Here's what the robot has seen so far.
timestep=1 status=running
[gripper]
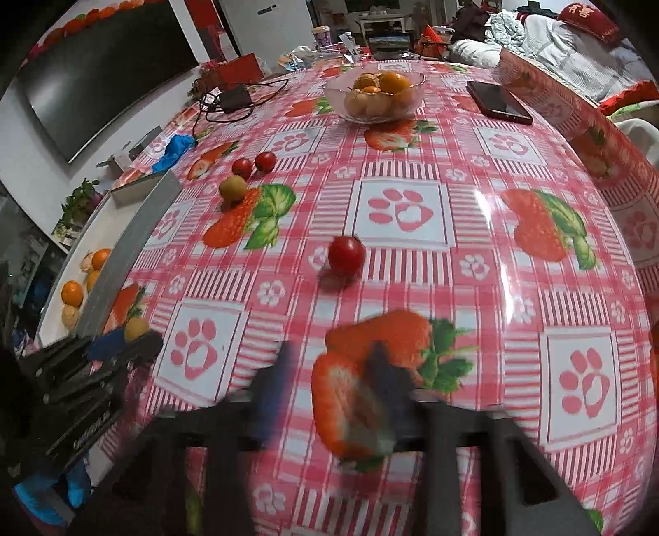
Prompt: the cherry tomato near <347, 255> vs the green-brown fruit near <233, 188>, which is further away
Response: green-brown fruit

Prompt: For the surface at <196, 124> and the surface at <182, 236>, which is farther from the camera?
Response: surface at <196, 124>

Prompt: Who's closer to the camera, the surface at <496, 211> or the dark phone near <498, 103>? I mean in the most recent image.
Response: surface at <496, 211>

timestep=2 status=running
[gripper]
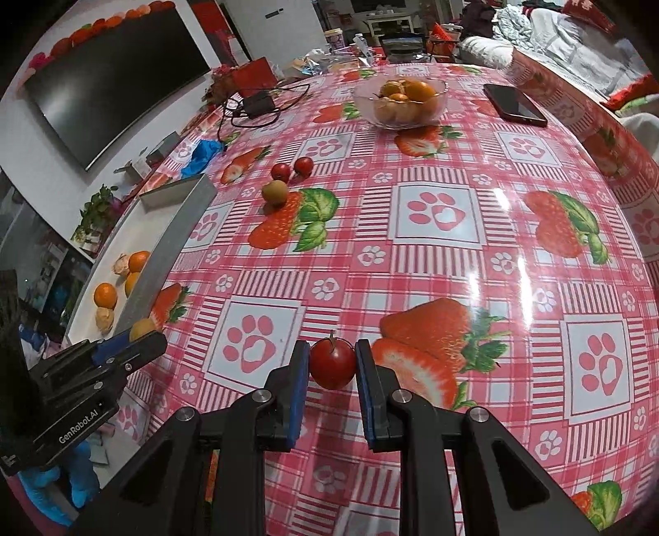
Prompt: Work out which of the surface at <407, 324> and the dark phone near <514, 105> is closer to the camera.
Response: surface at <407, 324>

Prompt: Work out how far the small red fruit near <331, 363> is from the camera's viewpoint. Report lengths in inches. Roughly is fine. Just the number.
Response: 4

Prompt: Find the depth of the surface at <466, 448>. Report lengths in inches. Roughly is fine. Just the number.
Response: 2

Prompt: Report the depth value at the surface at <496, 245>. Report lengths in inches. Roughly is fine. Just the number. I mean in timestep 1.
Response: 6

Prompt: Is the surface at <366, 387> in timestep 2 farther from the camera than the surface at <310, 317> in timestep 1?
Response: No

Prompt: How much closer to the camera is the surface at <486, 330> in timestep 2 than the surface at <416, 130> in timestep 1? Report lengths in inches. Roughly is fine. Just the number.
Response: 4

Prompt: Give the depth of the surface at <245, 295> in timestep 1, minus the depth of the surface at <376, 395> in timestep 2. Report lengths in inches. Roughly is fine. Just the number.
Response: 3

